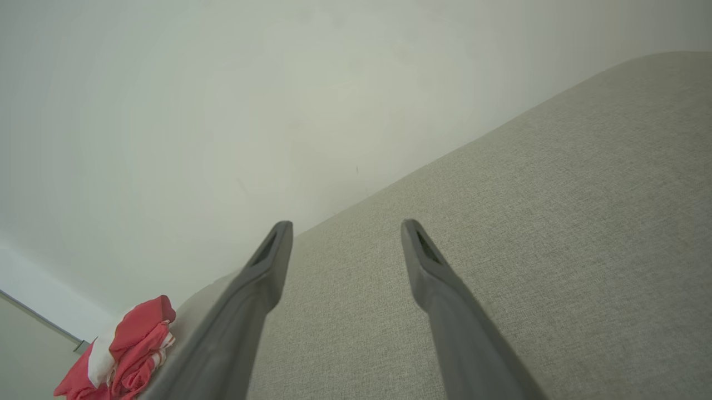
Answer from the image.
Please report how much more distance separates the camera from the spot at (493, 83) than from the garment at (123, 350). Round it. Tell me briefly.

0.12m.

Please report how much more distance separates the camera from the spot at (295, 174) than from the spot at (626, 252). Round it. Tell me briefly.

0.49m.

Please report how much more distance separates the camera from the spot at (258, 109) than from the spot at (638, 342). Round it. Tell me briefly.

0.46m.

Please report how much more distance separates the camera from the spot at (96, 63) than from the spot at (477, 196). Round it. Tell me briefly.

0.28m.

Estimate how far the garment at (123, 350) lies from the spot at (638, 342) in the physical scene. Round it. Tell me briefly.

About 0.61m apart.

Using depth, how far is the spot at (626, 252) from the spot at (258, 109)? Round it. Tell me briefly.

Looks like 0.62m.

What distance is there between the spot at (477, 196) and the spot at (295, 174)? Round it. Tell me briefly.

~0.46m

